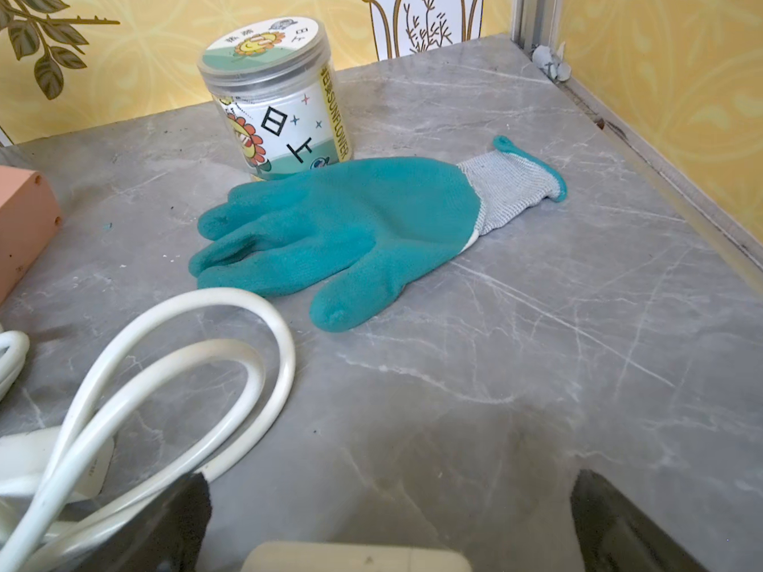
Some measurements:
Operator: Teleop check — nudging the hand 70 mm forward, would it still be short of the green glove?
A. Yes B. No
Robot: A. Yes
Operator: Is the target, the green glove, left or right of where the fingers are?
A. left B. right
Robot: A. left
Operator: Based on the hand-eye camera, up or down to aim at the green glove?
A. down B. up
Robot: B. up
